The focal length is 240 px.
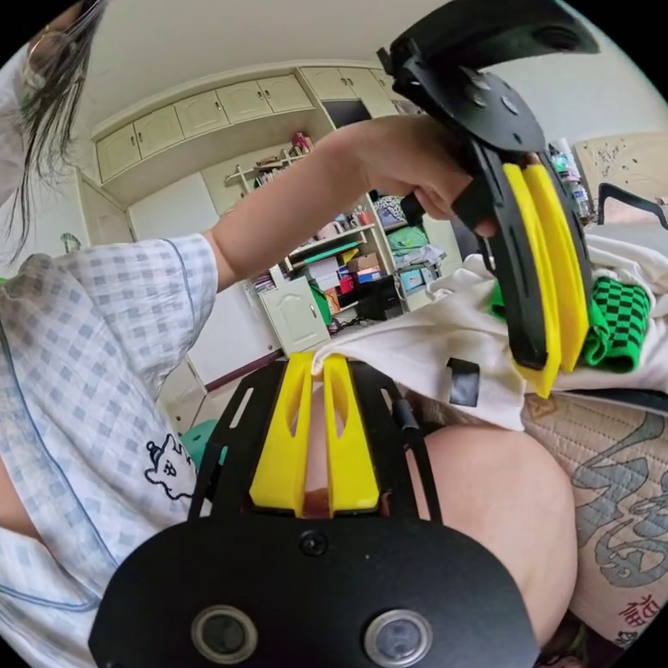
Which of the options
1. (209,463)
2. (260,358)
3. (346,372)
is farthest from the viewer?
(260,358)

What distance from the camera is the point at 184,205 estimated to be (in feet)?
6.753

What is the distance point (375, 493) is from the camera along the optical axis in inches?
2.21

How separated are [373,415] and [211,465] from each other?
0.057 meters

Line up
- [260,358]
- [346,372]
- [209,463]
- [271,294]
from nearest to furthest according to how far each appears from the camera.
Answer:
1. [209,463]
2. [346,372]
3. [271,294]
4. [260,358]

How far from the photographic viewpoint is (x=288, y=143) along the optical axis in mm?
2207

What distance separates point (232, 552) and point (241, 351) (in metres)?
2.582

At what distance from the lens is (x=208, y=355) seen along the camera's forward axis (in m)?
2.357

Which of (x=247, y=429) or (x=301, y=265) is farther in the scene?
(x=301, y=265)

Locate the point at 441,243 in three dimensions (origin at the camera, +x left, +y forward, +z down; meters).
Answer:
(-1.055, 2.180, -0.898)

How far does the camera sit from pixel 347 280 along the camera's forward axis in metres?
2.326

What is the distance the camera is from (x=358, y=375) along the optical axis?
102 millimetres

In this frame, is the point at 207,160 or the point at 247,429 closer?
the point at 247,429

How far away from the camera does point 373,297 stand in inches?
84.88

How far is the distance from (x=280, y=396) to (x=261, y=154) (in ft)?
9.679

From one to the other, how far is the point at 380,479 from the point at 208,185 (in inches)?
114.50

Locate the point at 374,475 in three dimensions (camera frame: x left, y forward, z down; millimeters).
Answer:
(-12, 61, 40)

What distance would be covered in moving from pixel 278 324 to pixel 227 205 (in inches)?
56.68

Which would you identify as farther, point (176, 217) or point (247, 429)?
point (176, 217)

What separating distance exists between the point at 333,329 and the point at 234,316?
3.363 feet

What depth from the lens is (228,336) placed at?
237.8cm

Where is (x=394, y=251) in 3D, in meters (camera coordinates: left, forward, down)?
(-0.576, 2.206, -0.780)

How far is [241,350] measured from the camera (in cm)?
243.0
